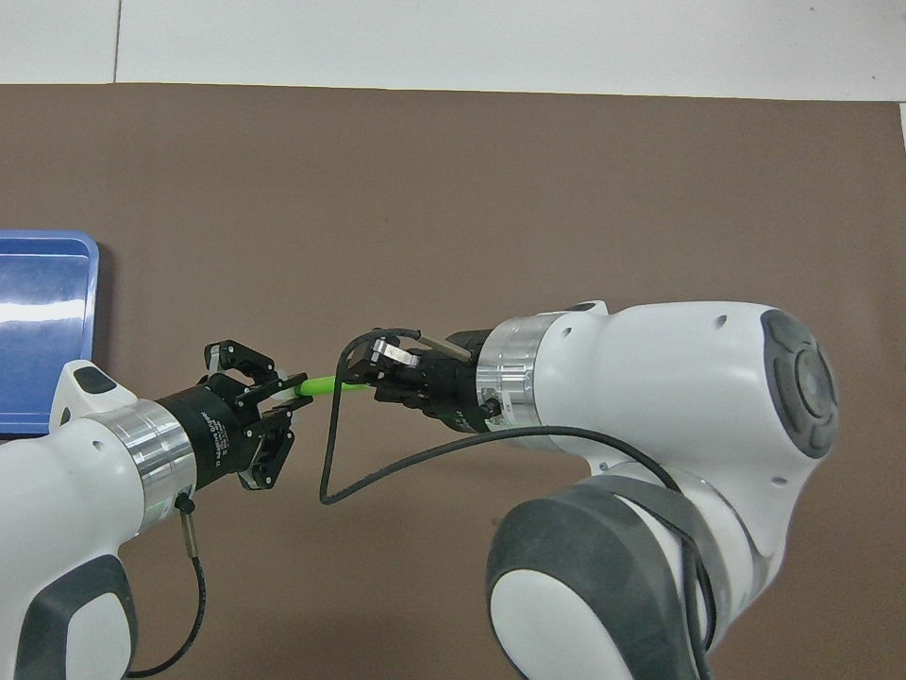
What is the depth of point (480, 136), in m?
0.929
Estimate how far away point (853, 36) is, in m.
0.954
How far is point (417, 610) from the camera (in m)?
0.829
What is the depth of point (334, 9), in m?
0.956
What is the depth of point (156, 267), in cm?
89.3
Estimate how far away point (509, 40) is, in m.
0.947
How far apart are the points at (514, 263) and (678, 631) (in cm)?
66.8
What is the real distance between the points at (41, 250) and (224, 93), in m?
0.335
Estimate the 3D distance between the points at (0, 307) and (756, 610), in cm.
108.2
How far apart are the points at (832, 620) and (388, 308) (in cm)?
70.4
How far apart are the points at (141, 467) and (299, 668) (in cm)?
52.3
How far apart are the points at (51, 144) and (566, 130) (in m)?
0.737
